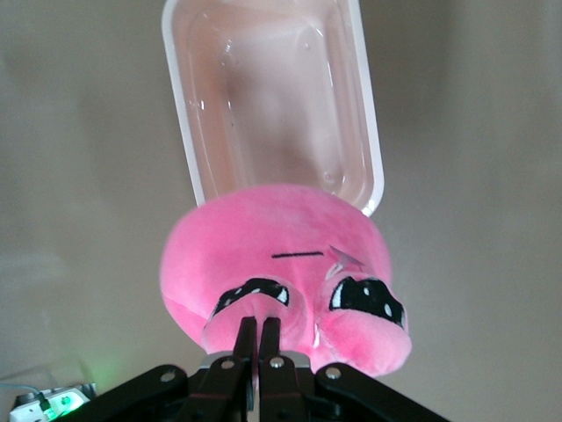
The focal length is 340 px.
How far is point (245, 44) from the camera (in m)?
0.523
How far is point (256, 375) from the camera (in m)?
0.135
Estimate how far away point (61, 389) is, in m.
0.654
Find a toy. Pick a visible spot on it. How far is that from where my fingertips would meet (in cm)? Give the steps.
Where the fingertips would meet: at (260, 336), depth ≈ 16.4 cm
Toy: at (287, 252), depth ≈ 19.0 cm
Forward = object depth - fingertip depth = 19.0 - 16.4 = 2.6 cm
Right of the fingertips ≈ 1.3 cm
Down from the fingertips ≈ -3.7 cm
Distance = √(forward² + right² + down²) = √(2.6² + 1.3² + (-3.7)²) = 4.7 cm
